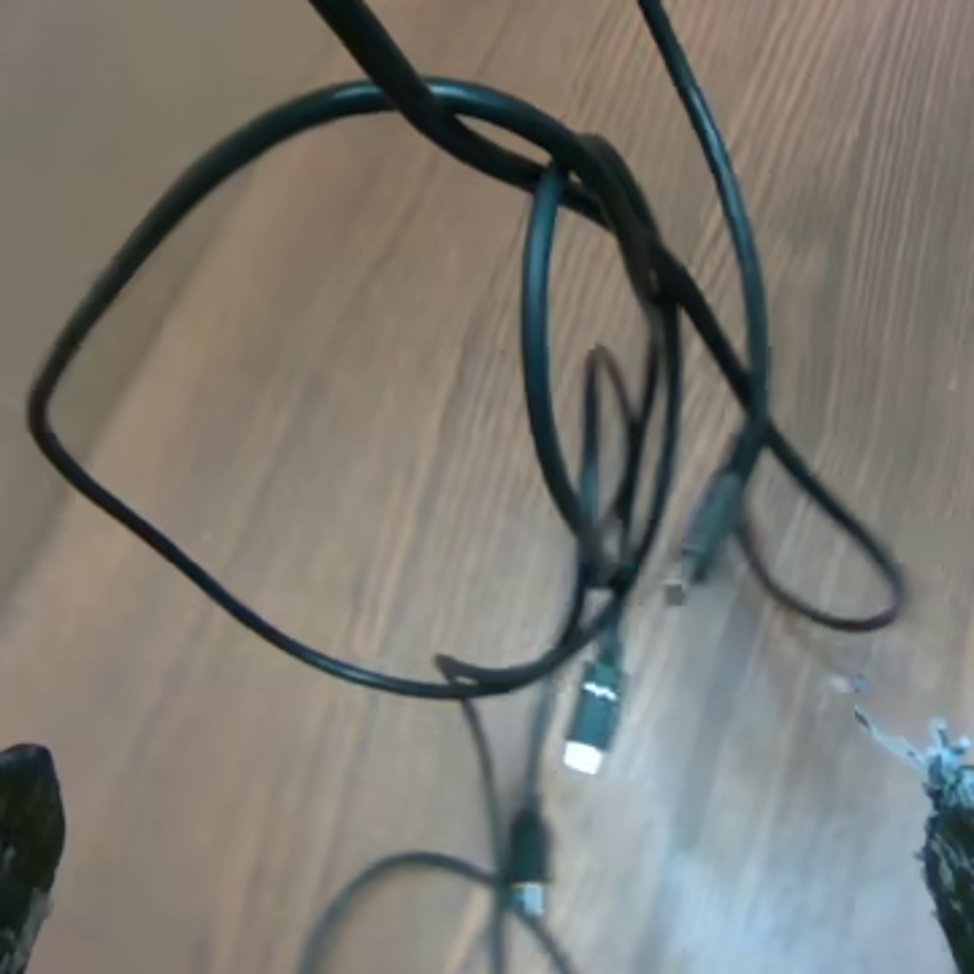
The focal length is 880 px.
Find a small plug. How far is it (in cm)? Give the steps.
Location: (601, 685)
Edge pixels: (581, 772), (608, 665)
Apparent span = sqrt((608 - 581)^2 + (772 - 665)^2) = 110 px
Real span ≈ 4.7 cm
Distance from the camera = focal length * real span / apparent span = 880 * 4.7 / 110 = 37.6 cm
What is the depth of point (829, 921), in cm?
31.3
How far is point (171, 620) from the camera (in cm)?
50.0
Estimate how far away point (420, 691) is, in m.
0.41
